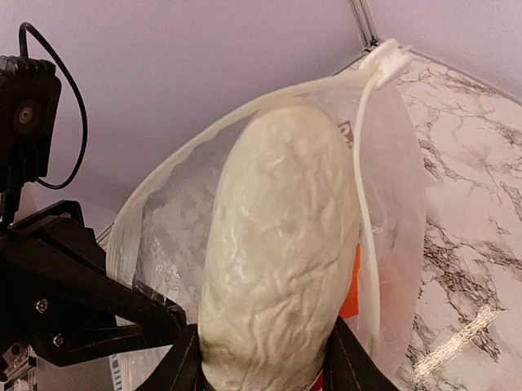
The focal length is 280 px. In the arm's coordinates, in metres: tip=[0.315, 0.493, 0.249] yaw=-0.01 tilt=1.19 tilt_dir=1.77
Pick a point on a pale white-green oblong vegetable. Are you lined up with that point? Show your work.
Pale white-green oblong vegetable: at (277, 245)
Going straight down, the gripper lands at: (257, 335)
Error right in the picture ≈ 0.024 m
Error up in the picture ≈ 0.016 m
Picture right, in the arm's axes = (cos(yaw), sin(yaw)) = (cos(-0.01), sin(-0.01)) = (1.000, -0.010)
Picture up, in the arm's axes = (-sin(yaw), cos(yaw)) = (0.010, 1.000)
Move = error right · picture right + error up · picture up = 0.024 · (1.000, -0.010) + 0.016 · (0.010, 1.000) = (0.024, 0.016) m
Goal = tip + move = (0.315, 0.493) + (0.024, 0.016) = (0.339, 0.509) m
Distance to move = √(0.024² + 0.016²) = 0.029 m
Lined up (within 0.02 m)? 0.029 ≥ 0.02, so no
